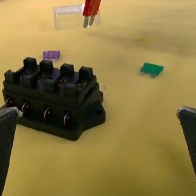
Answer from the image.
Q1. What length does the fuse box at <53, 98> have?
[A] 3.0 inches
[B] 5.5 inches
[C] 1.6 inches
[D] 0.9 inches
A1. A

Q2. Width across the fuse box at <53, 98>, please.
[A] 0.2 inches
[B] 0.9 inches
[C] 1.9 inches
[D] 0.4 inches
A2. C

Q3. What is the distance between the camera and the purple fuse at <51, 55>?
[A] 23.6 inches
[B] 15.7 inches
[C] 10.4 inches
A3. C

